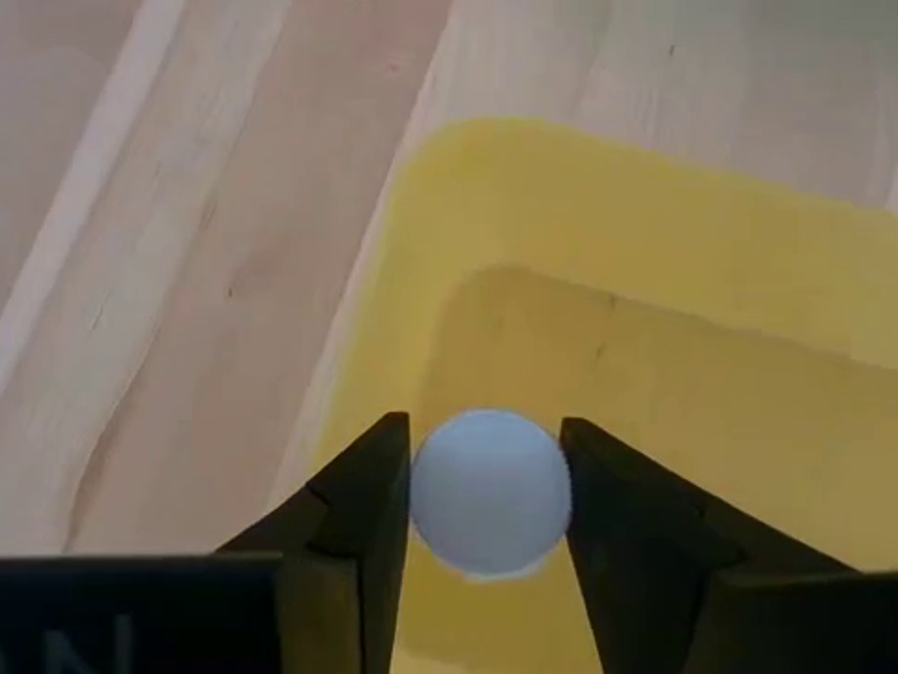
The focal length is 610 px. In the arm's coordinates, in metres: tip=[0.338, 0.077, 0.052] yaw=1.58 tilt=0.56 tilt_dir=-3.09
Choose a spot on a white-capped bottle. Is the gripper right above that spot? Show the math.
White-capped bottle: at (487, 491)
Where the gripper would land: (493, 450)
Error right in the picture ≈ -0.002 m
Error up in the picture ≈ -0.007 m
Picture right, in the arm's axes = (cos(yaw), sin(yaw)) = (cos(1.58), sin(1.58)) = (-0.009, 1.000)
Picture up, in the arm's axes = (-sin(yaw), cos(yaw)) = (-1.000, -0.009)
Move = error right * picture right + error up * picture up = -0.002 * (-0.009, 1.000) + (-0.007) * (-1.000, -0.009) = (0.007, -0.002) m
Goal = tip + move = (0.338, 0.077) + (0.007, -0.002) = (0.345, 0.075) m
Length of the move = sqrt(0.007^2 + (-0.002)^2) = 0.007 m
Lined up (within 0.02 m)? 0.007 < 0.02, so yes
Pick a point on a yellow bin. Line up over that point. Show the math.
Yellow bin: at (713, 225)
Where the gripper would land: (493, 450)
Error right in the picture ≈ 0.070 m
Error up in the picture ≈ 0.066 m
Picture right, in the arm's axes = (cos(yaw), sin(yaw)) = (cos(1.58), sin(1.58)) = (-0.009, 1.000)
Picture up, in the arm's axes = (-sin(yaw), cos(yaw)) = (-1.000, -0.009)
Move = error right * picture right + error up * picture up = 0.070 * (-0.009, 1.000) + 0.066 * (-1.000, -0.009) = (-0.067, 0.069) m
Goal = tip + move = (0.338, 0.077) + (-0.067, 0.069) = (0.271, 0.146) m
Length of the move = sqrt((-0.067)^2 + 0.069^2) = 0.096 m
Lined up before moving (within 0.02 m)? 0.096 >= 0.02, so no
